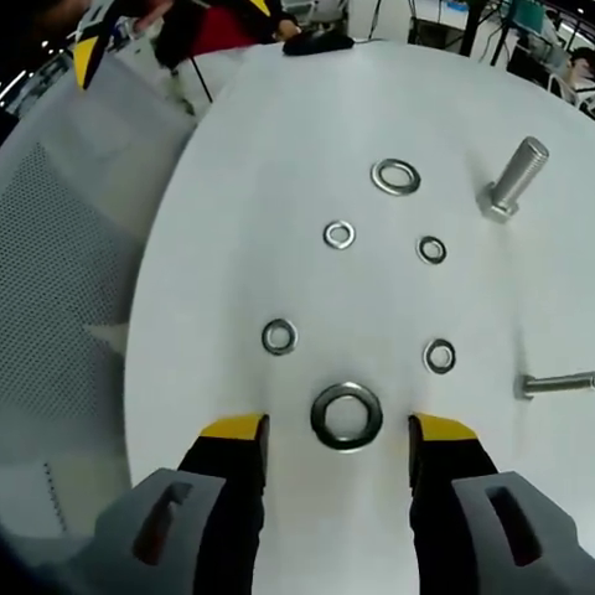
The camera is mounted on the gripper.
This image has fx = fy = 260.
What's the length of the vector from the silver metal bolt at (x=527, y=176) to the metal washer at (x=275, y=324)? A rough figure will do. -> 18cm
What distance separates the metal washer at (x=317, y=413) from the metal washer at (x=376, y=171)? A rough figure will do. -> 16cm
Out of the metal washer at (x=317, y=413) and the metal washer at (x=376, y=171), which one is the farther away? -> the metal washer at (x=376, y=171)
